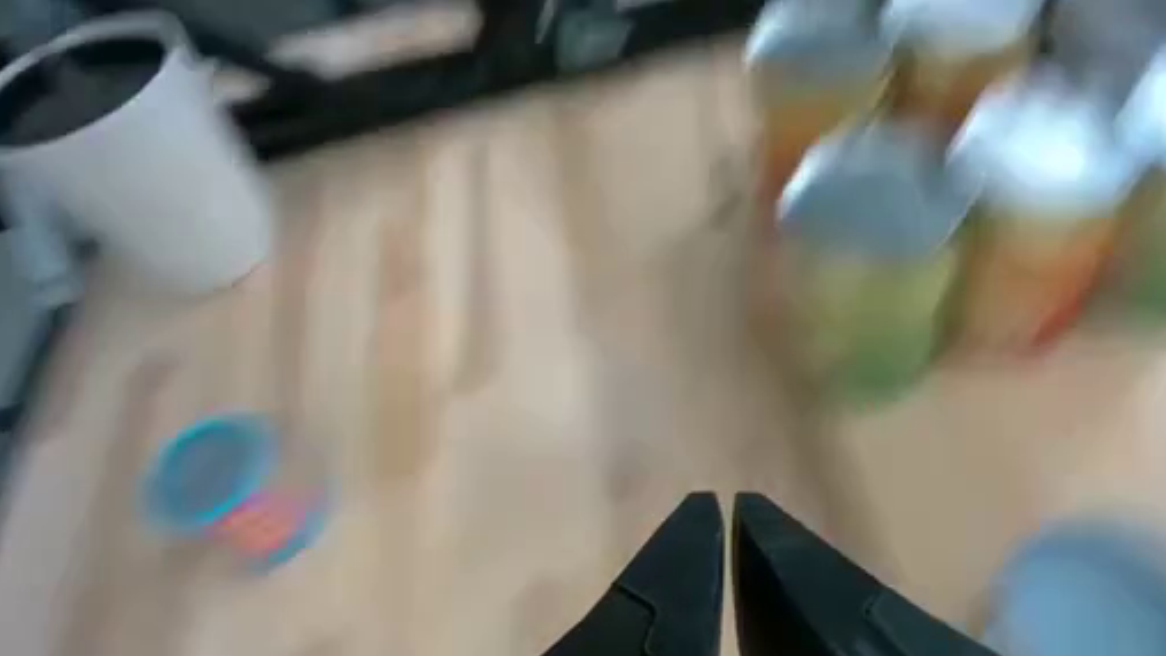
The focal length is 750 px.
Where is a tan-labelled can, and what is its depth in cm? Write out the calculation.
Pixel: (965, 40)
Edge pixels: (898, 67), (1024, 67)
Apparent span = 1024 - 898 = 126 px
Real span ≈ 5.5 cm
Depth = focal length * real span / apparent span = 750 * 5.5 / 126 = 32.7 cm
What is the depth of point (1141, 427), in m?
0.322
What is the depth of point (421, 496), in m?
0.416
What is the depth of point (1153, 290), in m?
0.319
